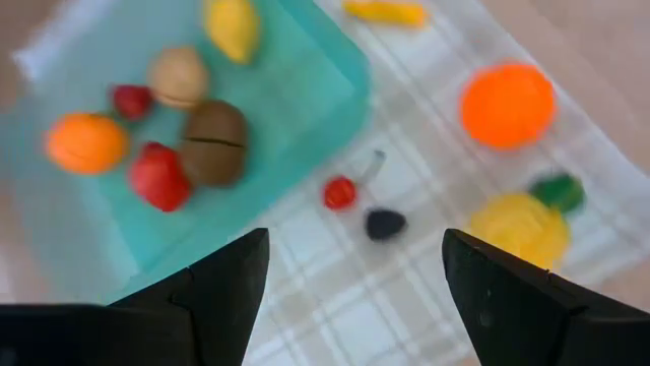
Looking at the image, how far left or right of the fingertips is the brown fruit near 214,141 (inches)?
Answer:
left: 3.5 in
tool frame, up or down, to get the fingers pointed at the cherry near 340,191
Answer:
down
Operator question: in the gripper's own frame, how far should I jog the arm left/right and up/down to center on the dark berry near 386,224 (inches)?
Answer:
right: 1.1 in, down: 1.6 in
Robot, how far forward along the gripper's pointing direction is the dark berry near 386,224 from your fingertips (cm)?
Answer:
about 9.7 cm
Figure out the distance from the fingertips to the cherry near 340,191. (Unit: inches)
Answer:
about 4.6 in
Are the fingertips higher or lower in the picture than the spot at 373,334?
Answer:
higher
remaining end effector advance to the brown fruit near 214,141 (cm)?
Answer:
about 12.7 cm
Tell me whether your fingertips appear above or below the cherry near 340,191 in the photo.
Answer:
below
